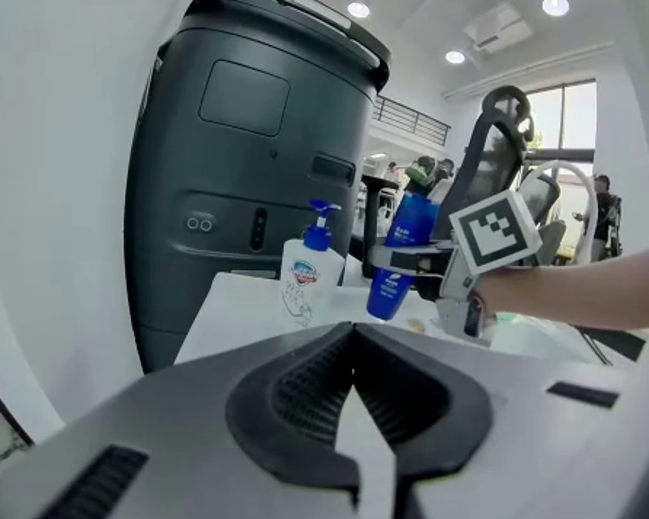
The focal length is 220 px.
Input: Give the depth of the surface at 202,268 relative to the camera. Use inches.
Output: It's roughly 17.0 in from the lens.
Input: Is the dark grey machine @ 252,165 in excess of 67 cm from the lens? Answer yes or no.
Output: no
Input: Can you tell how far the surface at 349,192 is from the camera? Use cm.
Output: Its depth is about 54.1 cm.
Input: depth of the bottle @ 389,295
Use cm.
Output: I'd estimate 29.7 cm.
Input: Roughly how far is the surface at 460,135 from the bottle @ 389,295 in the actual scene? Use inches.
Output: Roughly 277.8 in in a straight line.
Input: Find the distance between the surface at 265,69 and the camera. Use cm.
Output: Close to 32.4 cm.
